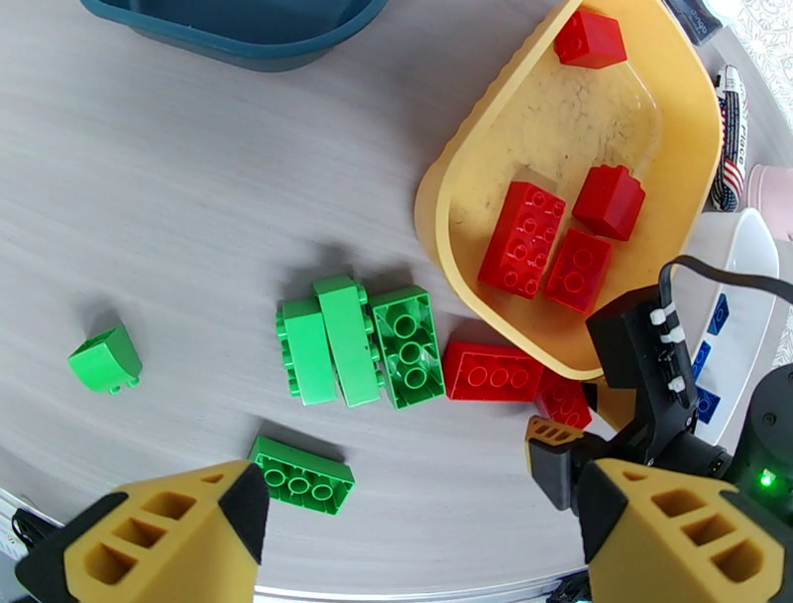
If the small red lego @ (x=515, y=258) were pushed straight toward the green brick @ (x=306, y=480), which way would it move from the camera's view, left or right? Left.
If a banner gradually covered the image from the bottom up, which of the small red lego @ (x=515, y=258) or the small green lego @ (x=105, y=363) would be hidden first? The small green lego.
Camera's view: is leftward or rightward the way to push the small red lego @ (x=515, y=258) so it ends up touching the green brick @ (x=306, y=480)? Leftward.
